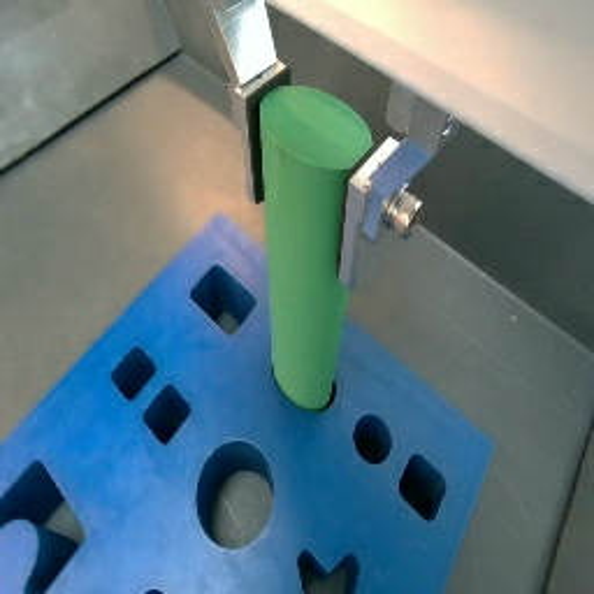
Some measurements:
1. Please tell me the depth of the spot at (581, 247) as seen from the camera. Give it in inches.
10.5
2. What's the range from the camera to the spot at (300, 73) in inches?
14.6
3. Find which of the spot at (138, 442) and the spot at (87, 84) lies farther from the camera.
spot at (87, 84)
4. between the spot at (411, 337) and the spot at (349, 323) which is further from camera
spot at (411, 337)
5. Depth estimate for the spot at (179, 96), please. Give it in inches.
17.1
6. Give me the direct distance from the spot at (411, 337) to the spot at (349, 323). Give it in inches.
3.2
